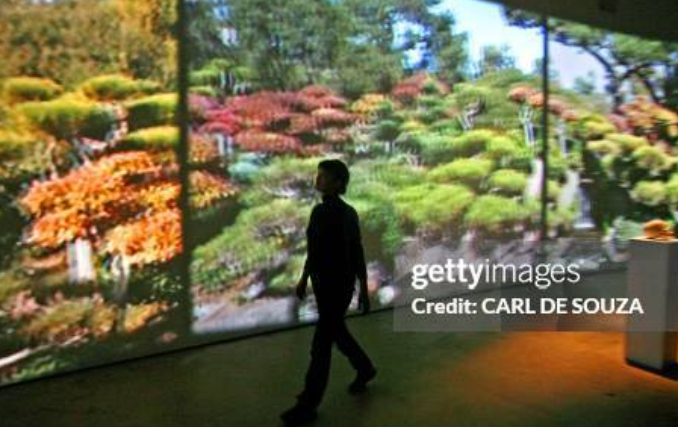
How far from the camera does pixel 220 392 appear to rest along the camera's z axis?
10.4 feet

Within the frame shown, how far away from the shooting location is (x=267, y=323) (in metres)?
4.26

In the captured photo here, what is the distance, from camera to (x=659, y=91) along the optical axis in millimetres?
6634

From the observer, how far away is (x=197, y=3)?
142 inches

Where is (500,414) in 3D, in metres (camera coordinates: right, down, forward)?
(0.84, 1.05, 2.93)

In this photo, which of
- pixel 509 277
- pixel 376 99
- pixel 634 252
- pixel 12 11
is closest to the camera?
pixel 12 11

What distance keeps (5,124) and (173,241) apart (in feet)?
4.14

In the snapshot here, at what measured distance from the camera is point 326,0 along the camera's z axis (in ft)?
13.7

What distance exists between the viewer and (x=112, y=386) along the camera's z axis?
3.22 metres

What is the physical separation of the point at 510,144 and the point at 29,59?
4349 mm

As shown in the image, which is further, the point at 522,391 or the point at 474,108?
the point at 474,108

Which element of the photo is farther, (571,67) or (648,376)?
(571,67)

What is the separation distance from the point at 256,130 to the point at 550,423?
2652 millimetres

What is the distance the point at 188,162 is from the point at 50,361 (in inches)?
60.5

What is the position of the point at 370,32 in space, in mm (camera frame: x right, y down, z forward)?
(259, -1528, 4477)

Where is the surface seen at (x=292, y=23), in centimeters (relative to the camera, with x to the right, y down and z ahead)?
(-36, -147, 407)

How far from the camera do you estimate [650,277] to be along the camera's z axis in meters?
3.51

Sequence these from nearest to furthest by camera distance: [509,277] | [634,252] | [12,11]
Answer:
[12,11] < [634,252] < [509,277]

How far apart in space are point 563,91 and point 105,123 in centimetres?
471

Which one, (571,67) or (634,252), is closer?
(634,252)

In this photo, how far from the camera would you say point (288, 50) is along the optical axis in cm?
406

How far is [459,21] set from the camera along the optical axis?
495cm

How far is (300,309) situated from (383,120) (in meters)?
1.77
